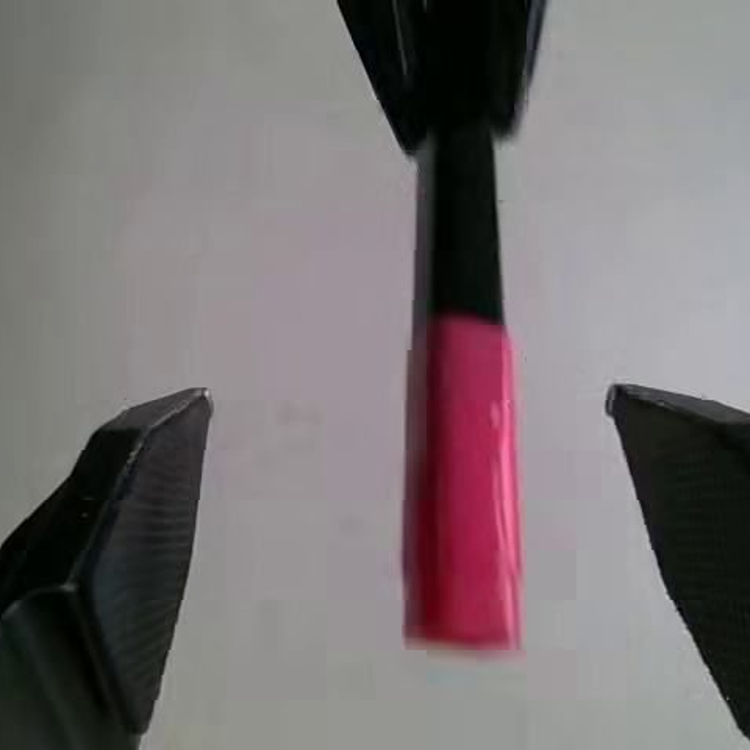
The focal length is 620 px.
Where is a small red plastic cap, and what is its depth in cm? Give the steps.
Location: (463, 535)
Opposite edges: (408, 482), (516, 482)
Apparent size = 516 - 408 = 108 px
Actual size ≈ 1.5 cm
Depth = focal length * actual size / apparent size = 620 * 1.5 / 108 = 8.6 cm
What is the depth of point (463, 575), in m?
0.076
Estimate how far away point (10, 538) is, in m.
0.064
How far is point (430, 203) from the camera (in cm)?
10.0
